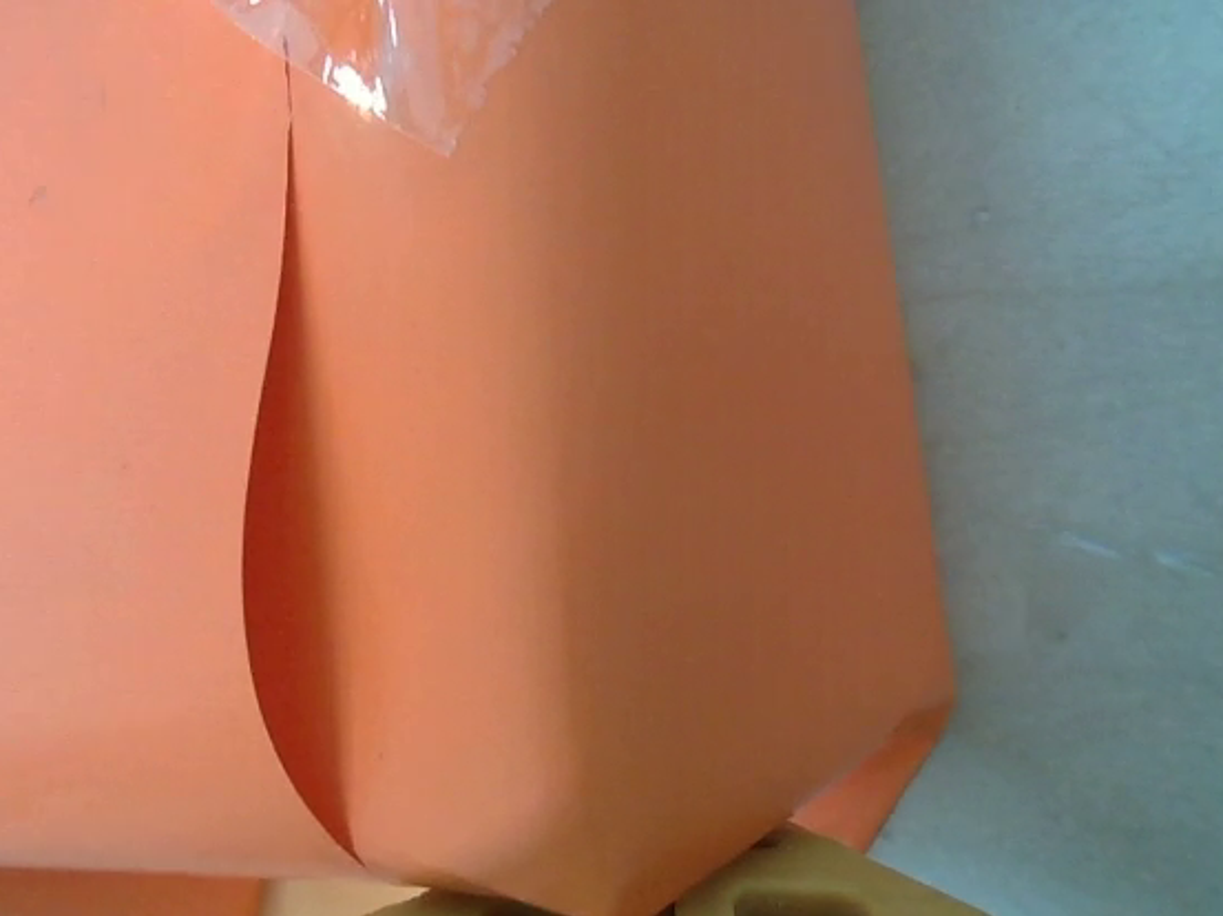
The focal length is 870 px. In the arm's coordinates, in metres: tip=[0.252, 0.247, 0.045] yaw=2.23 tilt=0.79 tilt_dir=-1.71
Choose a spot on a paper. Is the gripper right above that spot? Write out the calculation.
Paper: pixel (454, 525)
Spot straight below the gripper: (821, 784)
Offset right in the picture ≈ 0.006 m (as if seen from straight overhead; perspective puts the point's pixel left of the landing spot)
Offset up in the picture ≈ 0.032 m
Picture right, in the arm's axes = (cos(yaw), sin(yaw)) = (cos(2.23), sin(2.23)) = (-0.612, 0.790)
Picture up, in the arm's axes = (-sin(yaw), cos(yaw)) = (-0.790, -0.612)
Move = offset right × picture right + offset up × picture up = 0.006 × (-0.612, 0.790) + 0.032 × (-0.790, -0.612) = (-0.029, -0.015) m
Target = tip + move = (0.252, 0.247) + (-0.029, -0.015) = (0.223, 0.232) m
Length of the move = √((-0.029)² + (-0.015)²) = 0.033 m
Lined up (within 0.02 m)? 0.033 ≥ 0.02, so no
